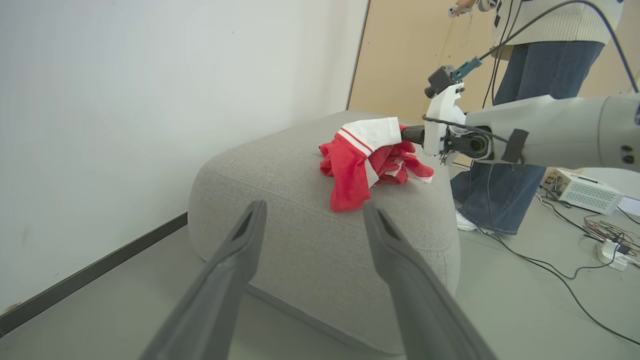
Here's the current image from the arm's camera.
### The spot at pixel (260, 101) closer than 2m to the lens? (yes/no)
yes

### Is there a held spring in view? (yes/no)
no

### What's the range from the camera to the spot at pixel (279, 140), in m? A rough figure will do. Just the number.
0.62

